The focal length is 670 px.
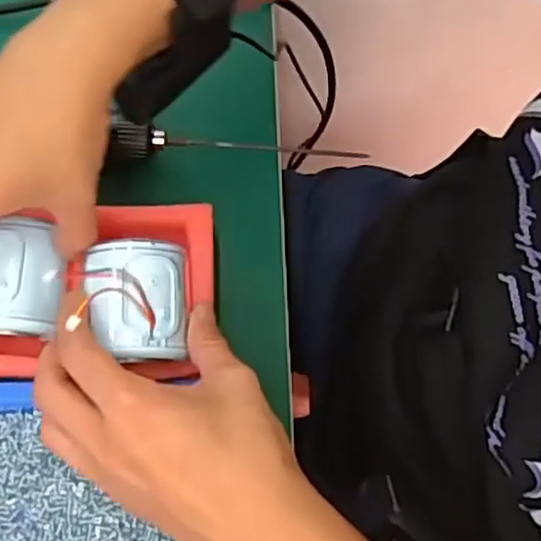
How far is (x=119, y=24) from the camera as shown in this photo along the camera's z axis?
0.897ft

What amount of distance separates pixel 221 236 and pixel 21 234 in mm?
115

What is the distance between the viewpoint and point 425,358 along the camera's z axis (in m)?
0.425

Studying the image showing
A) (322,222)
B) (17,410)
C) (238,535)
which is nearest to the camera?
(238,535)

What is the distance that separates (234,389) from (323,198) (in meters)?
0.301

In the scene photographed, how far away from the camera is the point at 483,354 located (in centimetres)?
38.5

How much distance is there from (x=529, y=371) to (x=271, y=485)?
0.468ft

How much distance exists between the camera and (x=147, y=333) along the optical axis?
31.6 cm

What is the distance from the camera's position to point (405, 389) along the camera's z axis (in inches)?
17.21

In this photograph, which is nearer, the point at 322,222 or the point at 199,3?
the point at 199,3

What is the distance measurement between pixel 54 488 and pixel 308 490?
0.152 meters

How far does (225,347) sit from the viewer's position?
322 millimetres

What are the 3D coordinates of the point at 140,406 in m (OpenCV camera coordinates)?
(-0.054, 0.056, 0.275)

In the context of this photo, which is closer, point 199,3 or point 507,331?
point 199,3

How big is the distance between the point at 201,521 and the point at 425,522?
17.6 centimetres

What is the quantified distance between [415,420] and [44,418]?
22.8 centimetres

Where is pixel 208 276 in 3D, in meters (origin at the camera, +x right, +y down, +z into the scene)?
(-0.033, 0.003, 0.351)

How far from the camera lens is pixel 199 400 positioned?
28.8 centimetres

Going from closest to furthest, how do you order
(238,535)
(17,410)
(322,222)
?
(238,535)
(17,410)
(322,222)

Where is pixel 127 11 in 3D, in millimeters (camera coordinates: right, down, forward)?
(-61, -111, 275)

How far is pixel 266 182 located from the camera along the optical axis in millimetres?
412

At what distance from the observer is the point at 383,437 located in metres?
0.446

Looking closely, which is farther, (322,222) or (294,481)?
(322,222)
